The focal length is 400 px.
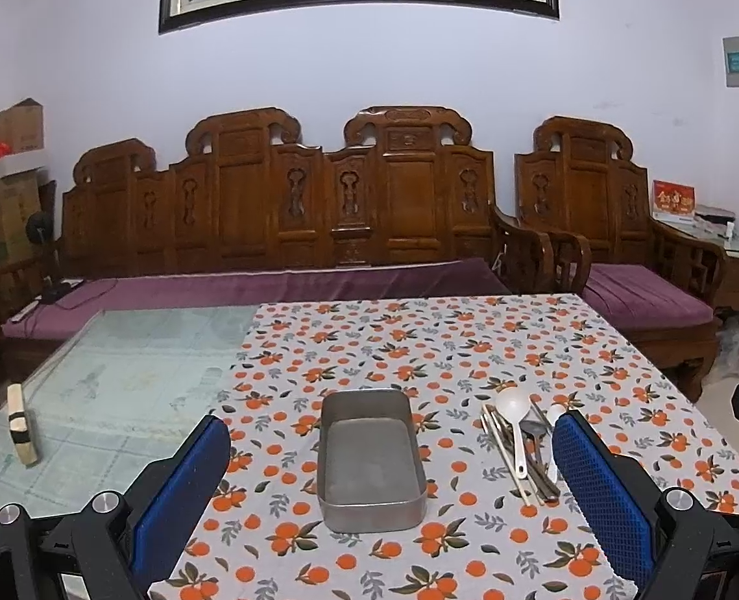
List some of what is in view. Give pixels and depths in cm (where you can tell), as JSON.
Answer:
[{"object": "small pale block", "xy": [21, 434]}, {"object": "desk", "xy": [133, 376], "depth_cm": 70.0}, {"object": "orange-print cloth", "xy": [425, 357], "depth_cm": 74.2}, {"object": "metal tin", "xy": [371, 460], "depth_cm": 49.9}]

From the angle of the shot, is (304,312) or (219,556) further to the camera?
(304,312)

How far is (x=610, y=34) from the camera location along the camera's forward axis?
4.304 ft

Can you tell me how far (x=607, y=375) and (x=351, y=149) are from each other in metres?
1.292

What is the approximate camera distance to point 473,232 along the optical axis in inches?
62.14

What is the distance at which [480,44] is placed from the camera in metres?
1.395

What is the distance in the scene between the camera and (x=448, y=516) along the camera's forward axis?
16.15 inches

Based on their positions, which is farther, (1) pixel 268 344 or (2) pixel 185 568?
(1) pixel 268 344

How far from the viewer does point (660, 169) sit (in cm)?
149.6

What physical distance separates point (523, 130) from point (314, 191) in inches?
36.61

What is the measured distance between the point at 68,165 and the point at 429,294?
6.365ft

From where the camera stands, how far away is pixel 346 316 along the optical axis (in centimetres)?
92.4

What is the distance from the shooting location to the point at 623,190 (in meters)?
1.521

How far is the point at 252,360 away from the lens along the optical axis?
750 millimetres

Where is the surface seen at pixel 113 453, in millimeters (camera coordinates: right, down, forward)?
(-407, 237, 500)

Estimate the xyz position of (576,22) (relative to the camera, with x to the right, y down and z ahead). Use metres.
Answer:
(0.922, -1.280, 1.312)

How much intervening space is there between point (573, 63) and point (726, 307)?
4.134ft

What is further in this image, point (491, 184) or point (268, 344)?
point (491, 184)
